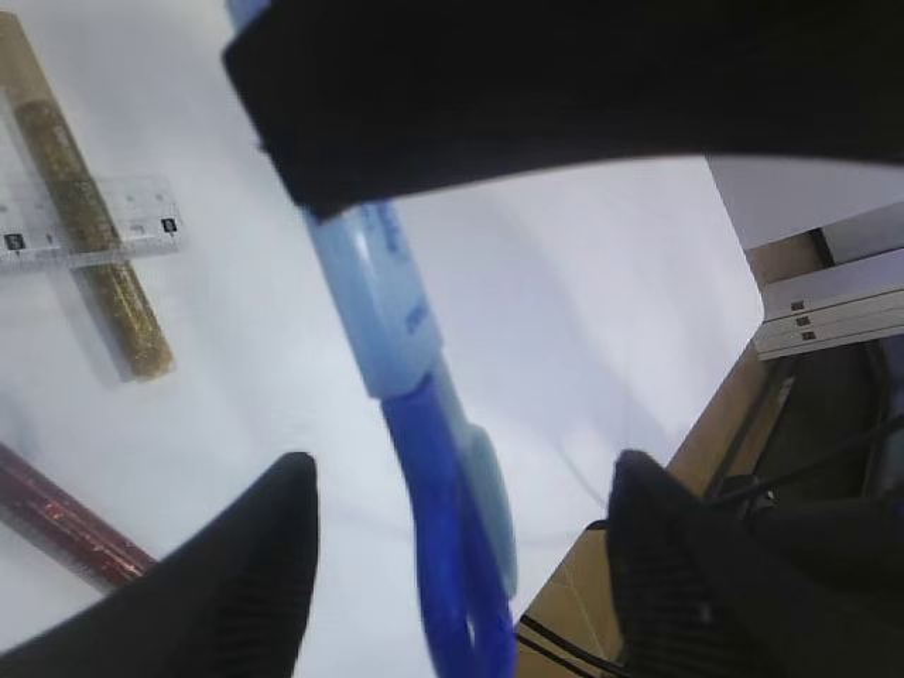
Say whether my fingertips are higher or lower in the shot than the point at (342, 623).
higher
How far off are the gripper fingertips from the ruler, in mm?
170 millimetres
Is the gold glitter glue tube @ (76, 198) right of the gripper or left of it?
left
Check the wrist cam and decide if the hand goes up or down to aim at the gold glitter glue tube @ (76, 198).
up
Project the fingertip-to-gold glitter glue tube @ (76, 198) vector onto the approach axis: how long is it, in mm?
125 millimetres
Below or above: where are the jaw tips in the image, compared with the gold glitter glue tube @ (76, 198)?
below
